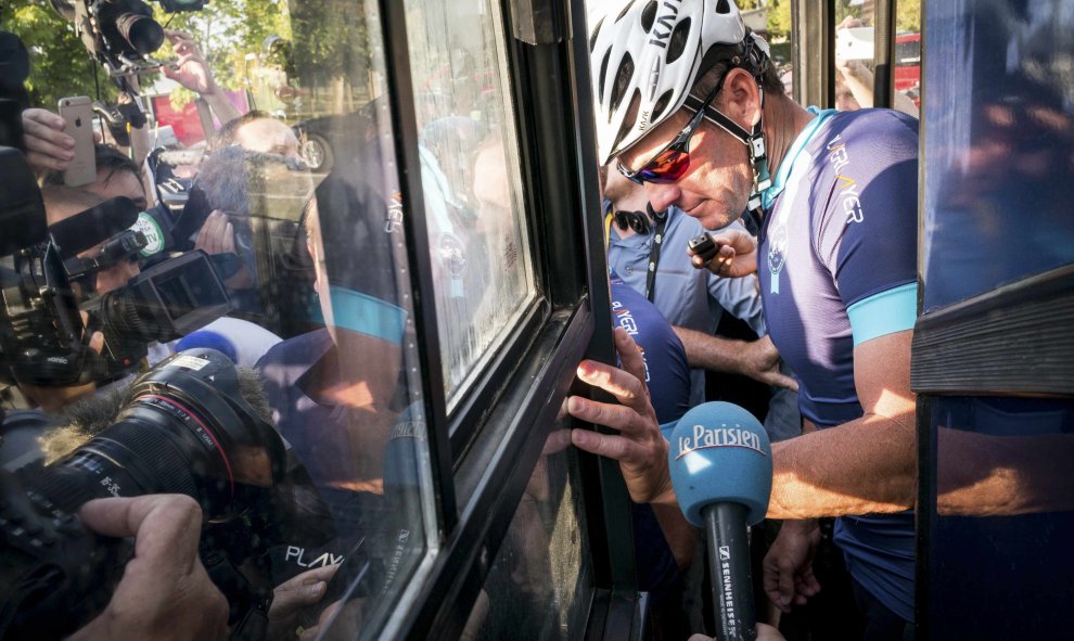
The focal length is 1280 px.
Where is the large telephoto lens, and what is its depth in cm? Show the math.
Position in the image: (177, 443)
Edges: (36, 484), (264, 421)
Size in pixels = sqrt((264 - 36)**2 + (484 - 421)**2) = 237 px
Real size ~ 15.5 cm
Distance = focal length * real size / size in pixels = 1280 * 15.5 / 237 = 83.7 cm
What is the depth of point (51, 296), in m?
0.764
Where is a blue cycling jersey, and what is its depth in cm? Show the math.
Position in the image: (844, 292)
Edges: (835, 114), (874, 595)
Size in pixels = sqrt((874 - 835)**2 + (595 - 114)**2) = 483 px
Real size ~ 58.1 cm
Distance = focal length * real size / size in pixels = 1280 * 58.1 / 483 = 154.0 cm
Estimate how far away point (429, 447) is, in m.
0.893
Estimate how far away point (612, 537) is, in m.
1.548
